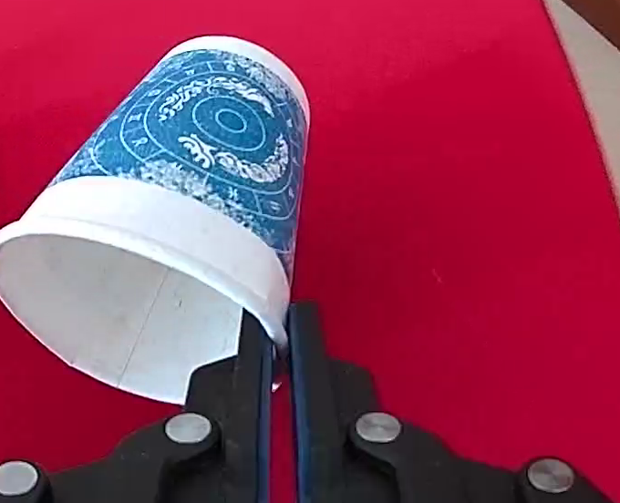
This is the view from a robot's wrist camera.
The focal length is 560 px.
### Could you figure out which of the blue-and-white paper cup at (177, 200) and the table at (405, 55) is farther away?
The table.

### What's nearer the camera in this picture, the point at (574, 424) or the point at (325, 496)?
The point at (325, 496).

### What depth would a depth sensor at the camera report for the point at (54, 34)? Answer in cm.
30.3 cm.

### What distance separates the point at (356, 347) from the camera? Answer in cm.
17.0 cm.

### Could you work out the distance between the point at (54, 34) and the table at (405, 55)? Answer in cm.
21.5 cm.

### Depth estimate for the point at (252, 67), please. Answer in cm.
14.7 cm.

